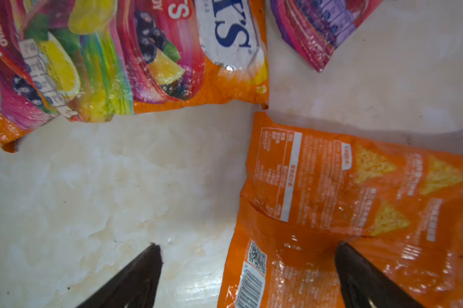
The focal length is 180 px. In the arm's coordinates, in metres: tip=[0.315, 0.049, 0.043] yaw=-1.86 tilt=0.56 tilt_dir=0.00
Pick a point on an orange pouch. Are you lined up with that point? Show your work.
Orange pouch: at (401, 200)
Spot straight below the gripper: (254, 239)
Gap right in the picture ≈ 0.082 m
Gap up in the picture ≈ 0.027 m
Picture right, in the arm's axes = (cos(yaw), sin(yaw)) = (cos(-1.86), sin(-1.86)) = (-0.285, -0.958)
Picture up, in the arm's axes = (-sin(yaw), cos(yaw)) = (0.958, -0.285)
Move = gap right · picture right + gap up · picture up = 0.082 · (-0.285, -0.958) + 0.027 · (0.958, -0.285) = (0.002, -0.086) m
Target = tip + move = (0.315, 0.049) + (0.002, -0.086) = (0.317, -0.037) m
Length of the move = √(0.002² + (-0.086)²) = 0.086 m
Lined up (within 0.02 m)? 0.086 ≥ 0.02, so no
